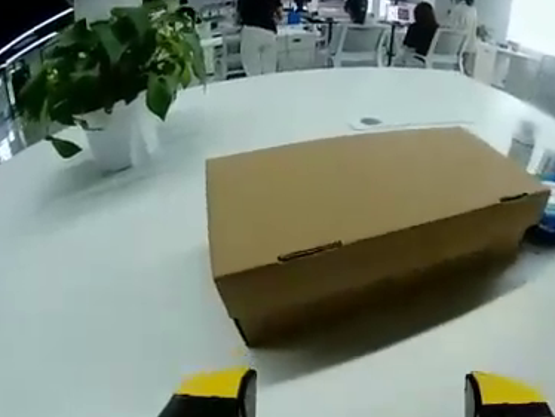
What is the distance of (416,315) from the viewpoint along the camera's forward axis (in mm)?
233

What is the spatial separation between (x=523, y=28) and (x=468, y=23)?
1.92 meters

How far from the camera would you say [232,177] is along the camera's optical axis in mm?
268

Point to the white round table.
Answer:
[36,303]

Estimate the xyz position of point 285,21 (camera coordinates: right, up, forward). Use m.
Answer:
(-0.063, 3.241, 4.786)

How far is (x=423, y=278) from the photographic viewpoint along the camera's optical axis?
235 mm

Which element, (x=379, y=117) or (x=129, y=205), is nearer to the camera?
(x=129, y=205)

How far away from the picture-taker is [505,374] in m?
0.17

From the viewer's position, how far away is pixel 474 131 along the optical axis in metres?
0.54

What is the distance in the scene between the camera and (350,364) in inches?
8.22

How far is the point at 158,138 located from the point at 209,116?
13.9 centimetres

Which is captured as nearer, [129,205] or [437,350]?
[437,350]

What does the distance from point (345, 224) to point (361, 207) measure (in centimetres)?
2.4

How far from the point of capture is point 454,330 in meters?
0.21

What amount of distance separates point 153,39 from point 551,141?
0.85m

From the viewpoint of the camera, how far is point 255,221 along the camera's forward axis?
21.4 cm

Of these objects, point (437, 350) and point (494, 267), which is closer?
point (437, 350)

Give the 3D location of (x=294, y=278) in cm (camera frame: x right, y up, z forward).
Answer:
(1.0, -4.3, 19.1)
